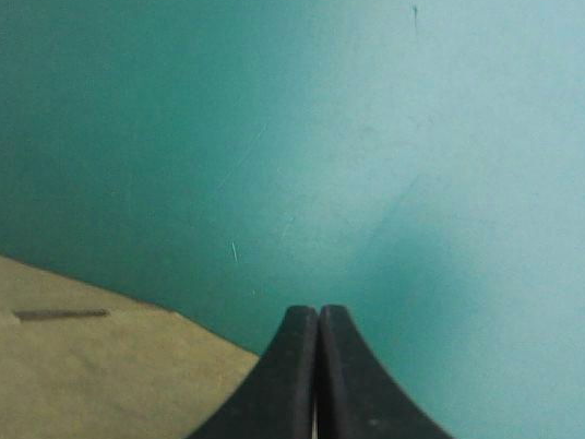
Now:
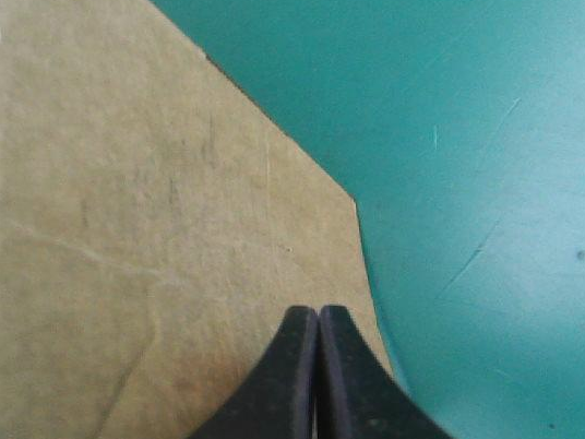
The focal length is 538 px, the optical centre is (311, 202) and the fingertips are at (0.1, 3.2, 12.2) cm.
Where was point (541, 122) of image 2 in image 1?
[314, 235]
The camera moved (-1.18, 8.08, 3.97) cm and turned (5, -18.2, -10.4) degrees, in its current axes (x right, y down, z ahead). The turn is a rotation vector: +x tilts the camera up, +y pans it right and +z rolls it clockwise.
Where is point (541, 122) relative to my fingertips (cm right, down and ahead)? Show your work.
Match in image 1: (314, 235)
Lens distortion: small
Without the rotation = (314, 235) rotated by (-5, 18.2, 10.4) degrees = (480, 302)
Parallax in y = 302 - 122 = 180 px
Pixels from centre = 302 - 202 = 100 px
Depth = (focal length · move down - pixels from centre · move ahead) / parallax = (538 · 8.08 - 100 · 3.97) / 180 = (4347.04 - 397) / 180 = 3950.04 / 180 = 21.9 cm
Right of the camera = (x - centre x) · depth / focal length = (541 - 311) · 21.9 / 538 = 9.4 cm
Down from the camera = (y - centre y) · depth / focal length = (122 - 202) · 21.9 / 538 = -3.3 cm
From the fingertips = (right, down, depth) - fingertips = (9.4, -3.3, 21.9) - (0.1, 3.2, 12.2) = (9.3, -6.5, 9.7) cm
If I closed now, would that point be between the fingertips? no
